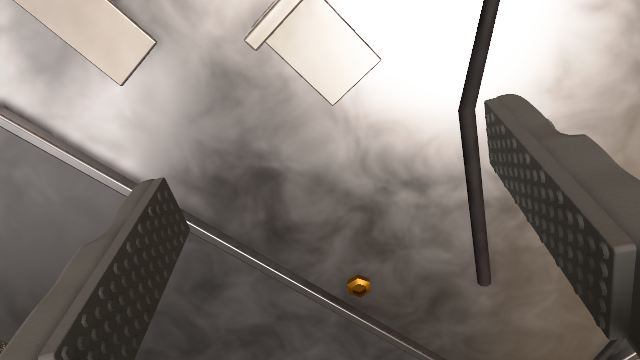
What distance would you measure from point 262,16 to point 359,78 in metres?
0.09

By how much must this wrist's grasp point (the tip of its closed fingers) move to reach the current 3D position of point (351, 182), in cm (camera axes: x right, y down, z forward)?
(2.7, 0.6, 26.5)

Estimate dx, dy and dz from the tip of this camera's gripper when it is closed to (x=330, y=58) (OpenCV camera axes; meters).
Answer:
(0.006, -0.090, 0.207)

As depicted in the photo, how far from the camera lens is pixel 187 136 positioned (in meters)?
0.39

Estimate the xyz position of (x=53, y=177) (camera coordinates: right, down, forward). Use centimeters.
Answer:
(-25.2, -0.2, 43.4)

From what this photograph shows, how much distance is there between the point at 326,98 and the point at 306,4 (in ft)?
0.24

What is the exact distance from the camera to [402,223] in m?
0.43

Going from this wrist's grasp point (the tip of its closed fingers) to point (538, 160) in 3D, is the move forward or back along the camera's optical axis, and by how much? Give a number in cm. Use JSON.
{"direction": "back", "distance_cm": 4.6}

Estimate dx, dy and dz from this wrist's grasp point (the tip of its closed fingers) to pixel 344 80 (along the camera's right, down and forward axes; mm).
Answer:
(18, -75, 216)

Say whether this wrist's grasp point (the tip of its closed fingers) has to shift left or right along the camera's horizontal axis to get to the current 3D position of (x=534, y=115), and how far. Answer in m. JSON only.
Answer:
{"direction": "right", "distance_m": 0.053}

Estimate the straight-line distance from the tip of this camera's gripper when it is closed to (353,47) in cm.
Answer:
22.6

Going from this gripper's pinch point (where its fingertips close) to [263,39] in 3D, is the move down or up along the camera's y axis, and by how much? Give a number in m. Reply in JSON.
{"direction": "up", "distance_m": 0.091}

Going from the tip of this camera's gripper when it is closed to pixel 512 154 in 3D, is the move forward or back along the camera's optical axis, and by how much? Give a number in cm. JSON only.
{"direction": "back", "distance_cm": 3.2}

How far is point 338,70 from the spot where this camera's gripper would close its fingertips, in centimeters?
22.7

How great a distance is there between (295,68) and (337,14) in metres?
0.05

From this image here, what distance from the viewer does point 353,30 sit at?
343 millimetres

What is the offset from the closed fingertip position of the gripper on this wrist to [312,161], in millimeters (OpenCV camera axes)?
(-8, -13, 255)

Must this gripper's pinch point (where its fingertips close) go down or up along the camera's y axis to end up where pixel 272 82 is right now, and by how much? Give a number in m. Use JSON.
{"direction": "up", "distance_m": 0.074}

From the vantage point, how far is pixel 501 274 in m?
0.46

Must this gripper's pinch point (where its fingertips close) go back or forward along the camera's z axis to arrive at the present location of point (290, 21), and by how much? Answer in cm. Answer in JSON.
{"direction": "forward", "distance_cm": 19.4}
